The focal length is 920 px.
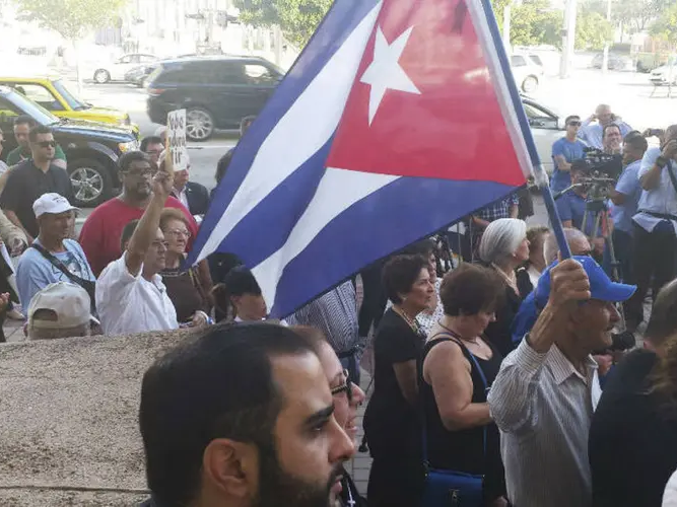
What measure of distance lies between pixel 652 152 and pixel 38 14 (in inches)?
1433

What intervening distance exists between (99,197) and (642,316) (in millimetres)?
9495

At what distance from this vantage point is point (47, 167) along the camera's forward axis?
8.75 meters

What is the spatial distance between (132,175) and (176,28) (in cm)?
7006

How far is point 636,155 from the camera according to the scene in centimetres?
918

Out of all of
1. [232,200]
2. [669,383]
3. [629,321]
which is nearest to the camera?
[669,383]

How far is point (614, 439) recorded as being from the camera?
9.36 ft

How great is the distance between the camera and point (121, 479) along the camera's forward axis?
2620 mm

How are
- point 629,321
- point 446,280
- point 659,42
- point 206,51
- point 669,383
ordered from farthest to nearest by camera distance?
point 659,42 → point 206,51 → point 629,321 → point 446,280 → point 669,383

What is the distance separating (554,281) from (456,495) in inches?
52.0

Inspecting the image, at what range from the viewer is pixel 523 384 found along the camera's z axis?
291 centimetres

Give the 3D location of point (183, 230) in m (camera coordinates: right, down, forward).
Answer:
(-0.86, -0.13, 5.12)

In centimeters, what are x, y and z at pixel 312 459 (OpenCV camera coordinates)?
(-5, 36, 160)

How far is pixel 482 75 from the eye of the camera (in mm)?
2885

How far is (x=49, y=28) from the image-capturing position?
42.3 meters

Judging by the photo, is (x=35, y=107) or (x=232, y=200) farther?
(x=35, y=107)

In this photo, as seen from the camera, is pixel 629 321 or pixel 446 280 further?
pixel 629 321

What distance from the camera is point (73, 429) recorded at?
9.50 feet

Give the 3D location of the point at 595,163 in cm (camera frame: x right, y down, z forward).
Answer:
(282, -99, 1008)

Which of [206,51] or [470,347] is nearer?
[470,347]

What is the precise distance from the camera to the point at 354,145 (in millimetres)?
3082

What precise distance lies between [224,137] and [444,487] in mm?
21454

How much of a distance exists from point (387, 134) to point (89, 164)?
12.7 metres
